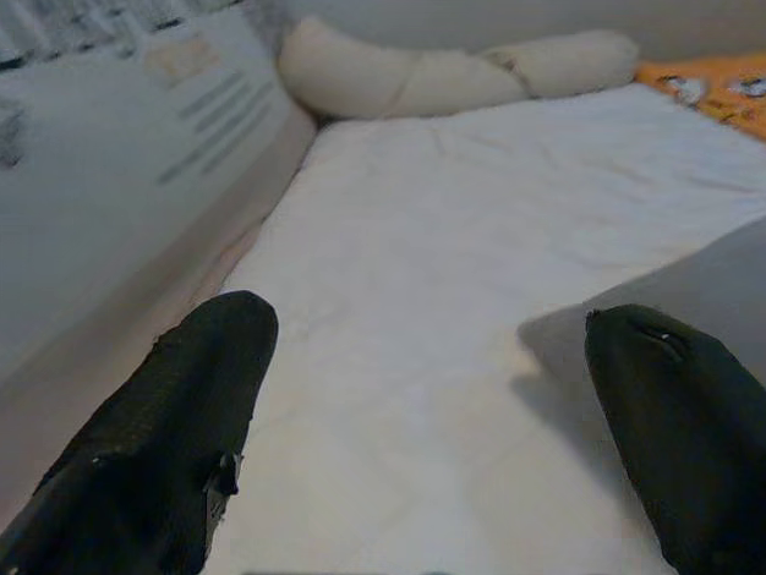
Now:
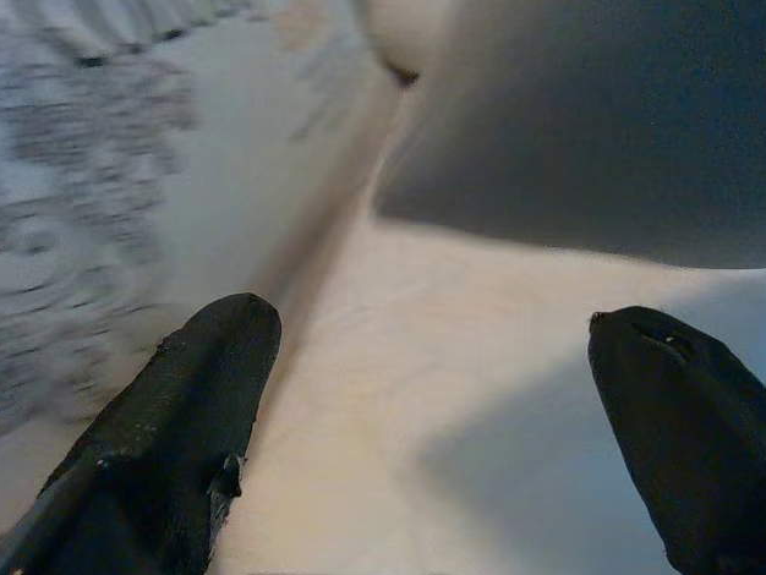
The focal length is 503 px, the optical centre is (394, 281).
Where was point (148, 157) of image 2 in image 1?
out of view
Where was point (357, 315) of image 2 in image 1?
hidden
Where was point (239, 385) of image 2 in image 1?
on the gripper
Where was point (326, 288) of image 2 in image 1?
hidden
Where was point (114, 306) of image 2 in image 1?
out of view
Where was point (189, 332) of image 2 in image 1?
on the gripper
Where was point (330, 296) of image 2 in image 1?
hidden
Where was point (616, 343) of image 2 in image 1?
on the gripper
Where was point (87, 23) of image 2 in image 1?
out of view
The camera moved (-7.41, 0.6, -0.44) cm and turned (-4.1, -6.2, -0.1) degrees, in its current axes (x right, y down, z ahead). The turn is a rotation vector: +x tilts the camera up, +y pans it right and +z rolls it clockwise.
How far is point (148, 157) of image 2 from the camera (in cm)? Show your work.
Match in image 1: out of view, so can't triangulate
Depth by eye ≈ 35.0 cm
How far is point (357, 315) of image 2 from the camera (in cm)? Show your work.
Match in image 1: hidden, so can't triangulate
Depth by eye ≈ 48.2 cm
